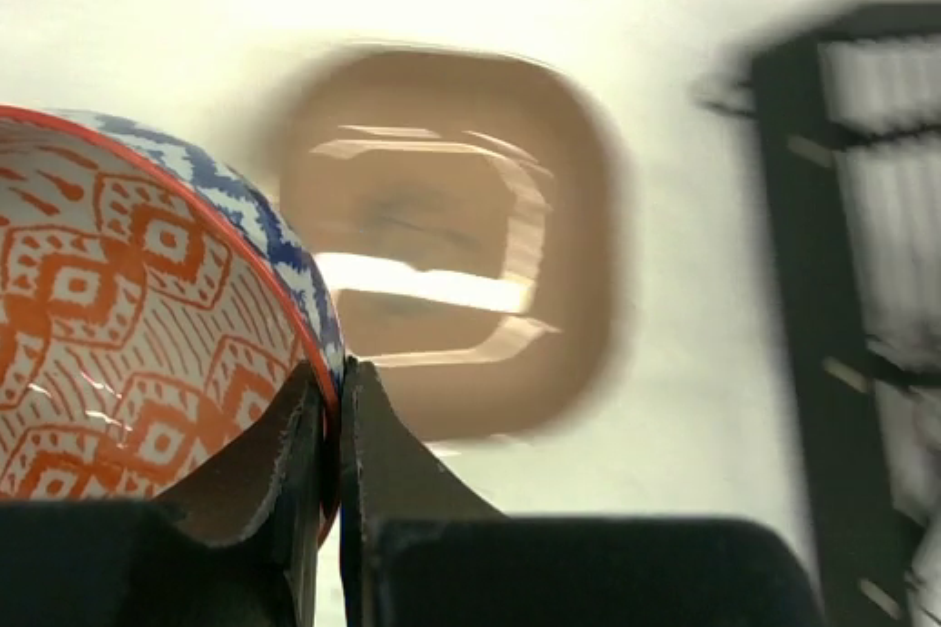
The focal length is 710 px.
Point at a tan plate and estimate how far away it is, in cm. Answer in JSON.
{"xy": [445, 182], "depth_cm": 29.7}
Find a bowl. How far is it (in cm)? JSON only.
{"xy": [71, 304], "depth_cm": 17.3}
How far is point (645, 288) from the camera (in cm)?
33.9
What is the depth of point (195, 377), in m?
0.176
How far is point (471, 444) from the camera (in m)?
0.306
